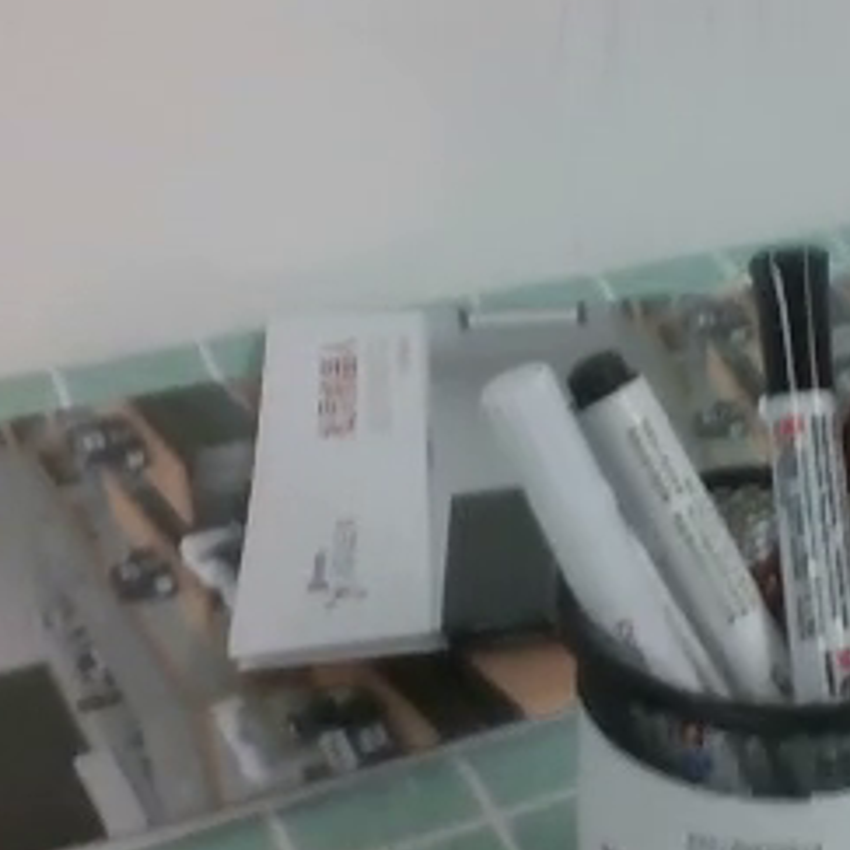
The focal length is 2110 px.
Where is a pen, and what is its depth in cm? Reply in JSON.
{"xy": [788, 278], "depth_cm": 41.8}
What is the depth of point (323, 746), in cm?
52.5
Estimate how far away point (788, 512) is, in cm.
41.5
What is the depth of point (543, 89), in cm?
70.8
